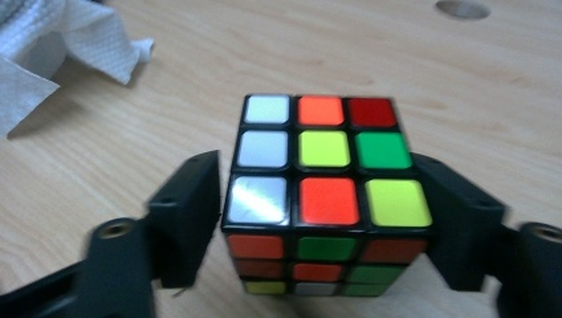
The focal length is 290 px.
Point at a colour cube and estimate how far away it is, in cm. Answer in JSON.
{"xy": [326, 223], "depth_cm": 6.4}
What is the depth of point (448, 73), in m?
0.214
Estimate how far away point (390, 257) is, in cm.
7.2
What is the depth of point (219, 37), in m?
0.250
